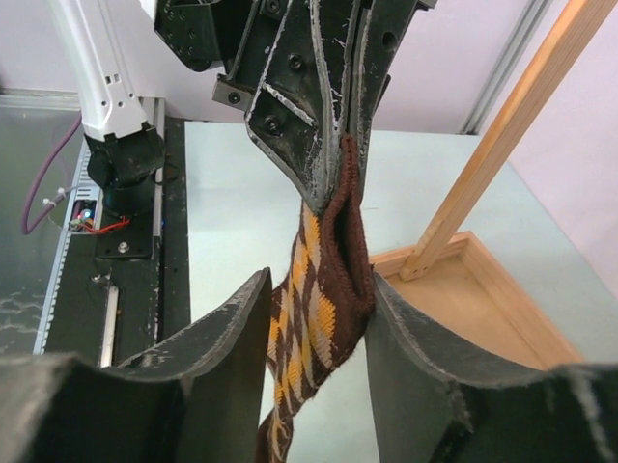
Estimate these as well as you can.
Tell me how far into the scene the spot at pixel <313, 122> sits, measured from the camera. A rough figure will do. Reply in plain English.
From where the picture was taken, the spot at pixel <313, 122> is about 16 cm away.

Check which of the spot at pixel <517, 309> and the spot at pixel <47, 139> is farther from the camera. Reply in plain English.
Out of the spot at pixel <517, 309> and the spot at pixel <47, 139>, the one further from the camera is the spot at pixel <47, 139>.

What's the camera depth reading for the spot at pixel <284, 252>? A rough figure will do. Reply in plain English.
In camera coordinates, the spot at pixel <284, 252> has a depth of 63 cm.

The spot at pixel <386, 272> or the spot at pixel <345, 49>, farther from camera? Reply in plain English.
In this photo, of the spot at pixel <386, 272> and the spot at pixel <345, 49>, the more distant one is the spot at pixel <386, 272>.

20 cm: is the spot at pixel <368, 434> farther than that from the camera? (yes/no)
Yes.

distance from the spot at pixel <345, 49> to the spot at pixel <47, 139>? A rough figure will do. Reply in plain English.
The real-world distance between the spot at pixel <345, 49> and the spot at pixel <47, 139> is approximately 71 cm.

